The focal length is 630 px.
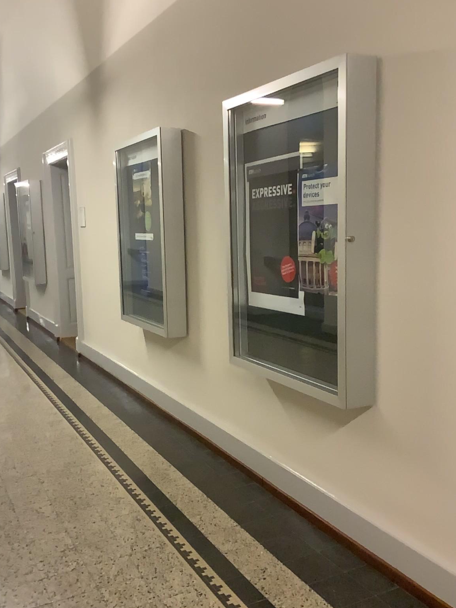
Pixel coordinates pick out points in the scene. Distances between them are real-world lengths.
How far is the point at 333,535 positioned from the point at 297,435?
535 mm

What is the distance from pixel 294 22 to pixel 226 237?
3.96 feet

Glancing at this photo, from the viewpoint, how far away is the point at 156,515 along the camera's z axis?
3.36 meters

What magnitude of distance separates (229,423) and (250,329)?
2.48 feet

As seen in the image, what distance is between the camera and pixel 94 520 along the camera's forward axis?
328 centimetres

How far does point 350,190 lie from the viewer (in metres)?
2.64

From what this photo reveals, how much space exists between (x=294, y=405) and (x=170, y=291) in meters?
1.64

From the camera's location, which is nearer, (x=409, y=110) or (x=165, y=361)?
(x=409, y=110)

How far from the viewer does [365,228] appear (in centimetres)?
266

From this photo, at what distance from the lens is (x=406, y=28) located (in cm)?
243

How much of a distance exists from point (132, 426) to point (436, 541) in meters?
2.84

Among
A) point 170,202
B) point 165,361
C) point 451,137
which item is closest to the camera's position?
point 451,137

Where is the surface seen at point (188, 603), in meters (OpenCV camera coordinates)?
(-0.16, 1.22, 2.55)

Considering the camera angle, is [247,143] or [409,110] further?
[247,143]

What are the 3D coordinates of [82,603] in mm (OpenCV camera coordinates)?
(-598, 1229, 2560)

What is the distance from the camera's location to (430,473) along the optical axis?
252 cm

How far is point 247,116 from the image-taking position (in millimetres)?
3389

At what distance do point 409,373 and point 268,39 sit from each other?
1883 millimetres

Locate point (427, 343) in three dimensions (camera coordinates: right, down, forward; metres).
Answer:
(0.78, 0.16, 2.49)

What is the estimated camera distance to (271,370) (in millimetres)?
3451

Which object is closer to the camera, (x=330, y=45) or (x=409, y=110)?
(x=409, y=110)

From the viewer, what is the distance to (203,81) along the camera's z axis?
403 cm

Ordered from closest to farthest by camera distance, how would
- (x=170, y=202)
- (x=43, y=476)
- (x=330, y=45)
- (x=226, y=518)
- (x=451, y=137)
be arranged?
(x=451, y=137), (x=330, y=45), (x=226, y=518), (x=43, y=476), (x=170, y=202)
